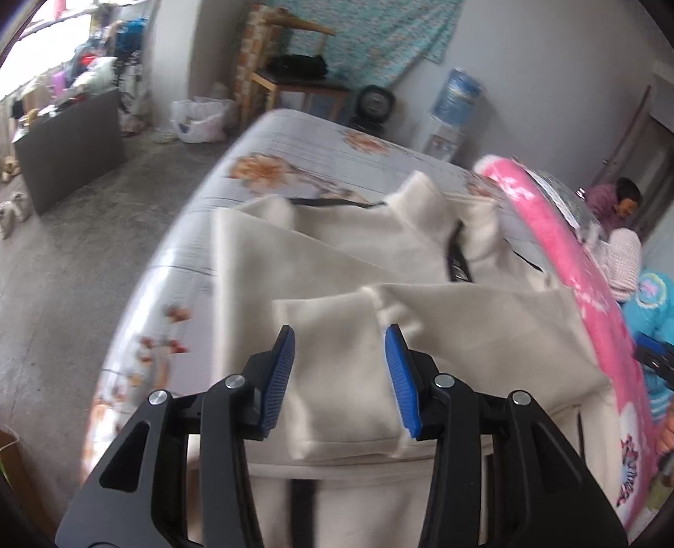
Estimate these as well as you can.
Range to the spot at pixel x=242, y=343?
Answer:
About 156 mm
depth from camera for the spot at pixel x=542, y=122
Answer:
About 1440 mm
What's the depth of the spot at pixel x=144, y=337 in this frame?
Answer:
About 151 mm
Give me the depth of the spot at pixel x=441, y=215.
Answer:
About 296 mm
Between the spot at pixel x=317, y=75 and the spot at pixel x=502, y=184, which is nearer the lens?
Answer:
The spot at pixel x=502, y=184
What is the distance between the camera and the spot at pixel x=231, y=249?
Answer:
About 195 mm
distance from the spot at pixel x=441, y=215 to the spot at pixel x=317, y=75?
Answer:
About 1217 mm
